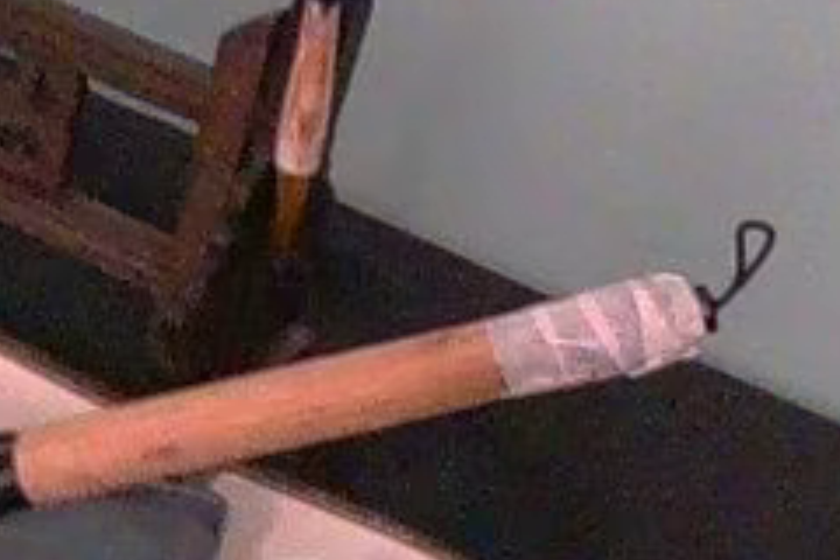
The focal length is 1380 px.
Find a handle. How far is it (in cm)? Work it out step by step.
Location: (624, 330)
Edge pixels: (17, 479), (704, 310)
Span in the image = √((704 - 17)² + (479 - 310)²) = 707 px
True span ≈ 11.5 cm
Distance = focal length × true span / span in the image = 1380 × 11.5 / 707 = 22.4 cm
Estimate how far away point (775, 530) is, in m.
0.401
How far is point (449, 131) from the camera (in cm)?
47.7
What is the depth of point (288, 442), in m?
0.227
